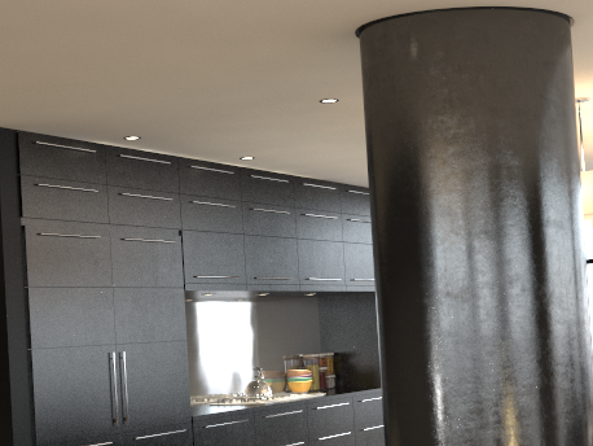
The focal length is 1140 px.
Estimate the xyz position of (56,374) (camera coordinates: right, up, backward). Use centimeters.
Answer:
(-134, -84, -630)

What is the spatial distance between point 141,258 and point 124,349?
0.59m

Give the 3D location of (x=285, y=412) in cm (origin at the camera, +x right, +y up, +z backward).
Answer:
(-8, -139, -828)

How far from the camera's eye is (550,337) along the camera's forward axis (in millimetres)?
4452

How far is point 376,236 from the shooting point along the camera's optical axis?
15.1 ft

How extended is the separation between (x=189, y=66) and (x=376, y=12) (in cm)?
103

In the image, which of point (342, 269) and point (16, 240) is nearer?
point (16, 240)

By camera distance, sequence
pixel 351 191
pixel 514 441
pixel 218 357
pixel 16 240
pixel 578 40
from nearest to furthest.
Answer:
pixel 514 441 < pixel 578 40 < pixel 16 240 < pixel 218 357 < pixel 351 191

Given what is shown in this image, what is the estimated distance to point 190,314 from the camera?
8.57m

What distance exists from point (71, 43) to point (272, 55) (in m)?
0.90

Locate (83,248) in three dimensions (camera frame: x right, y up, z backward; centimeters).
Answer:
(-124, -15, -661)

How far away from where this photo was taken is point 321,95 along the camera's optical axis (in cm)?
594

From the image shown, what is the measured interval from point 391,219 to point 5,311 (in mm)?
2522

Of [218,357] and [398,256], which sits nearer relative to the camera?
[398,256]

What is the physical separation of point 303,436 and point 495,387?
4257 millimetres

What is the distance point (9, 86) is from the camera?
5281 millimetres

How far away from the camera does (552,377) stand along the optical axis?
14.6ft

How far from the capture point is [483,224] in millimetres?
4426

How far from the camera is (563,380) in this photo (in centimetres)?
446

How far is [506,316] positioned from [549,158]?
0.66 metres

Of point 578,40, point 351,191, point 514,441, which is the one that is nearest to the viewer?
point 514,441

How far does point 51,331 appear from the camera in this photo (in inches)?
248
